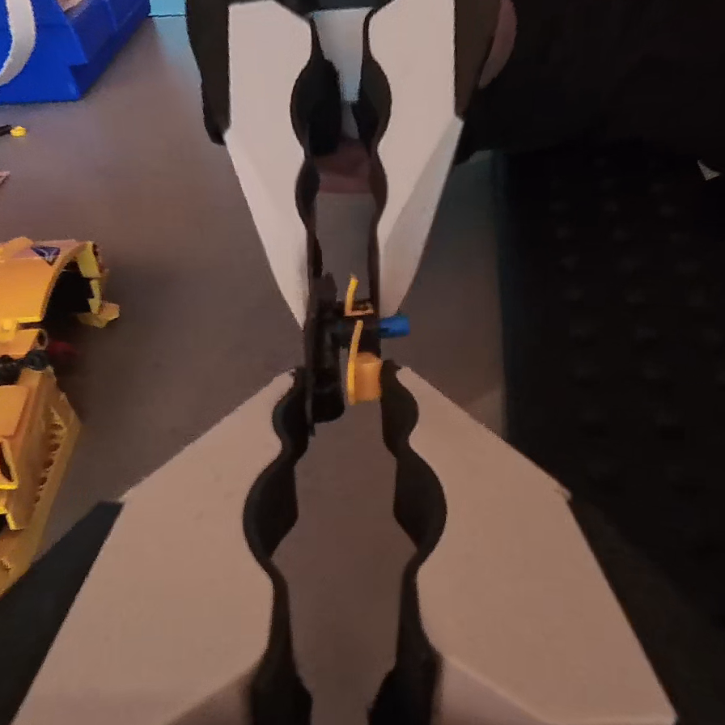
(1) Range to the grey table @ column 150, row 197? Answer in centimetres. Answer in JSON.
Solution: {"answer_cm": 39}
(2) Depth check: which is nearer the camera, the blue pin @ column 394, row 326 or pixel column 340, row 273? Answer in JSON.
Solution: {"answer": "blue pin @ column 394, row 326"}
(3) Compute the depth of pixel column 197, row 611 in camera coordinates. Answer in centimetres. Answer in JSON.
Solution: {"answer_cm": 7}
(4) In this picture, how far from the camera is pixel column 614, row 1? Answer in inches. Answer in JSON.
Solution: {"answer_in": 12}
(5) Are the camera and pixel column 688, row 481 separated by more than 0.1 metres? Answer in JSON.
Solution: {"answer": true}
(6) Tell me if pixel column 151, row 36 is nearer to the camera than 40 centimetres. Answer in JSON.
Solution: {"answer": false}
